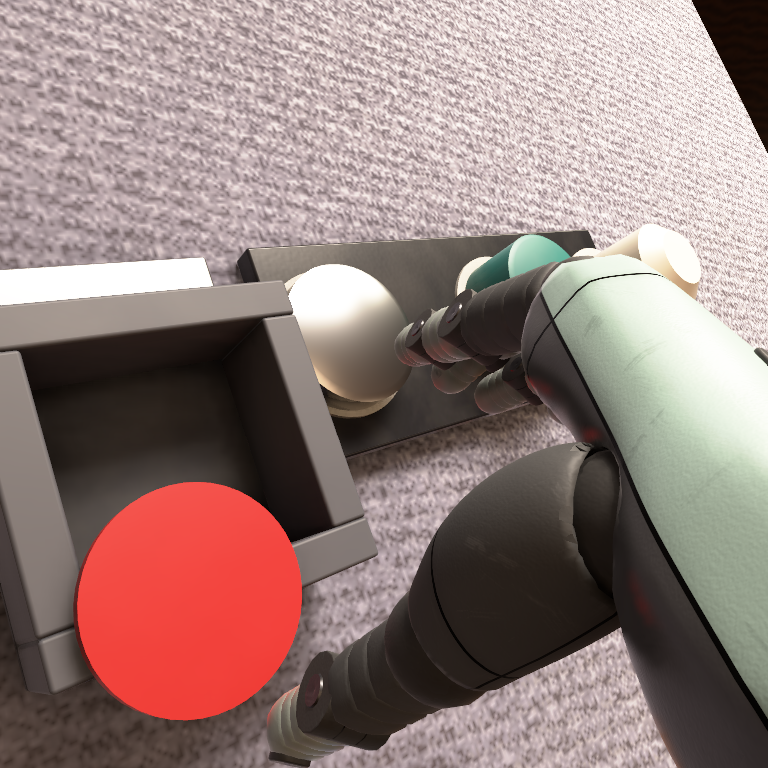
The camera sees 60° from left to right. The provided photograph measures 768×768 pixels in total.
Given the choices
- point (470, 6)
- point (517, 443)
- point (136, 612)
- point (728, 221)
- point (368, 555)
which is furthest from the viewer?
point (728, 221)

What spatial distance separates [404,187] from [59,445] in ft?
1.082

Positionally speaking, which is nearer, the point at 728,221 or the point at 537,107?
the point at 537,107

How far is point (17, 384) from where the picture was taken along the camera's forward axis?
10.31 inches

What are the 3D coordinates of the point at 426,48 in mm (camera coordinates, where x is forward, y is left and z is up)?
(613, -39, 308)

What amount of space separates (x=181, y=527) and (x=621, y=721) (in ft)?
1.194

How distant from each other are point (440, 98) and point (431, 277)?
211 millimetres

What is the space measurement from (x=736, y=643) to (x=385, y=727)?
0.086 m

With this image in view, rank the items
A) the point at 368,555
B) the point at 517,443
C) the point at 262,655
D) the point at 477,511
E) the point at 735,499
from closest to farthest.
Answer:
1. the point at 735,499
2. the point at 477,511
3. the point at 262,655
4. the point at 368,555
5. the point at 517,443

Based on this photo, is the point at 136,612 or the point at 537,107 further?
the point at 537,107

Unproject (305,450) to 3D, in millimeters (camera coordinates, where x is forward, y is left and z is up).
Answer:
(325, 38, -32)

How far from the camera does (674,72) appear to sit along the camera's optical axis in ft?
3.027

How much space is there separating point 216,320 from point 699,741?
28.1 cm

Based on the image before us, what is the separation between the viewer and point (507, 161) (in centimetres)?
62.4

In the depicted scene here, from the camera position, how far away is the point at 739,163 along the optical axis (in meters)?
0.942

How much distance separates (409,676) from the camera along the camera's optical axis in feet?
0.389

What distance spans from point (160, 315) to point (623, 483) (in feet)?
0.844

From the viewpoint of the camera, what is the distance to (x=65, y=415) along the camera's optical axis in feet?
1.067

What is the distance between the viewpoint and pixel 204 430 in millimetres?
362

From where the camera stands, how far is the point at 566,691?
1.475 feet

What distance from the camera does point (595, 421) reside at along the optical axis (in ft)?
0.336

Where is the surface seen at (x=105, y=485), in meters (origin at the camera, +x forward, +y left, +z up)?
(0.325, 0.135, -0.049)

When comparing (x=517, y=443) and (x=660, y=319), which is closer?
(x=660, y=319)
